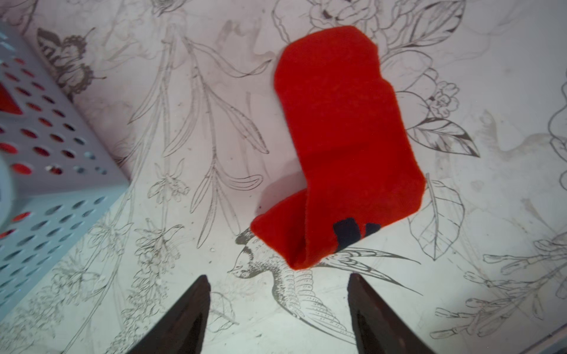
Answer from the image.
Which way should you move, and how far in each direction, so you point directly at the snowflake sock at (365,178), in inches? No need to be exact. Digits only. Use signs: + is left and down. (-2, -1)
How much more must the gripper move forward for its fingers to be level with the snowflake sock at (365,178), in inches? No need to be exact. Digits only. 2
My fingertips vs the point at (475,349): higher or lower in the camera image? higher
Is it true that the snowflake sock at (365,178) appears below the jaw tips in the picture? no
